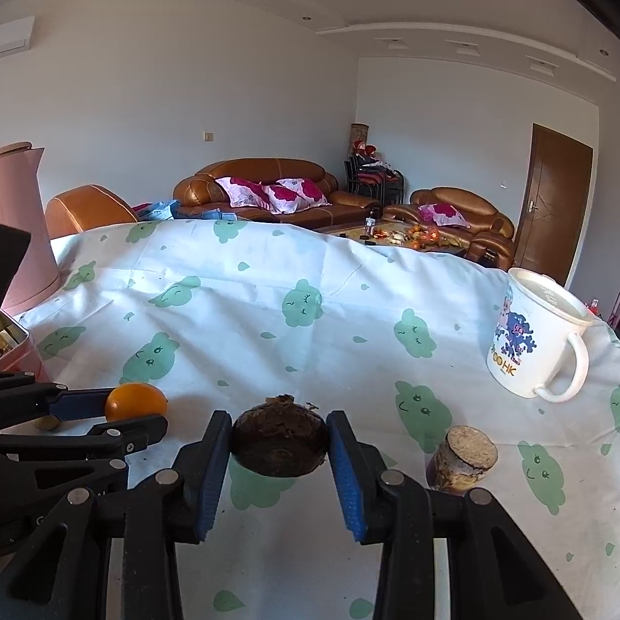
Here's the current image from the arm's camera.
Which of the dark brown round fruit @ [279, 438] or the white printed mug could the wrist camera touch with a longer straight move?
The white printed mug.
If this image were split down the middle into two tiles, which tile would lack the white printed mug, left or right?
Left.
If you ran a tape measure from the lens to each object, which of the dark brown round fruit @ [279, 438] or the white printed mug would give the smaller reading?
The dark brown round fruit.
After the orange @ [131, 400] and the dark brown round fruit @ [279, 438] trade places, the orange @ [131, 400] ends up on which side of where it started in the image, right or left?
Right.
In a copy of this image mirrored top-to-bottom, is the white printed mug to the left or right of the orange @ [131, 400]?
Right.
